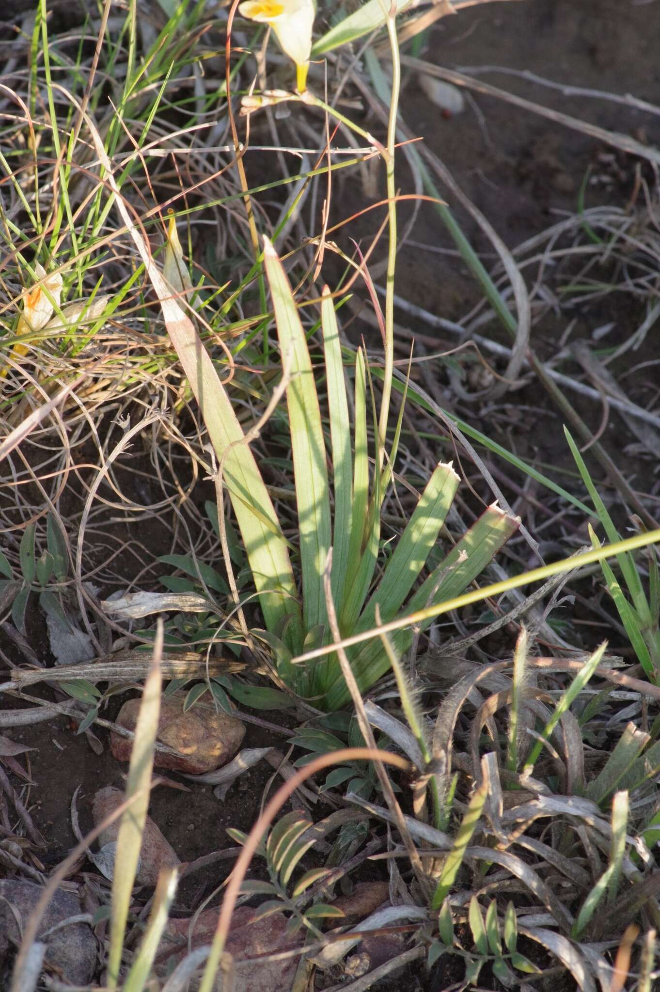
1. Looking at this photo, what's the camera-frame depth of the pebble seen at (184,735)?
11.8 inches
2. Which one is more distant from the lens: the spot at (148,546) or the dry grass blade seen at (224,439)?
the spot at (148,546)
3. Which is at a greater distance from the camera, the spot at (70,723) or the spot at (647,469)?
the spot at (647,469)
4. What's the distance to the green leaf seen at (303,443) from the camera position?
11.6 inches
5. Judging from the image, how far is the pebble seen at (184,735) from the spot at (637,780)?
4.7 inches
